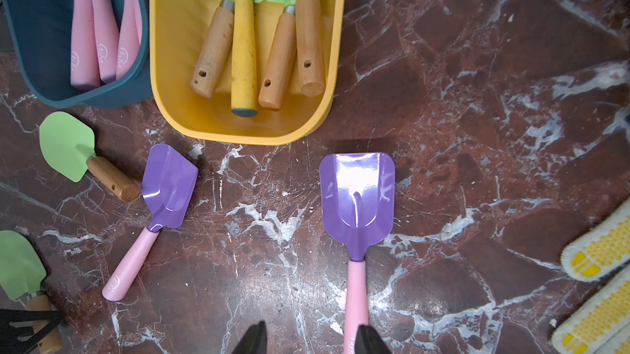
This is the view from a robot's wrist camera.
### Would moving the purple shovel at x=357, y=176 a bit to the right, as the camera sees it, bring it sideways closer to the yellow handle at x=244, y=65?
no

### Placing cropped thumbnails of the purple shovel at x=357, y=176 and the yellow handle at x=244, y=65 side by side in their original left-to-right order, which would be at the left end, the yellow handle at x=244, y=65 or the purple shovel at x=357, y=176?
the yellow handle

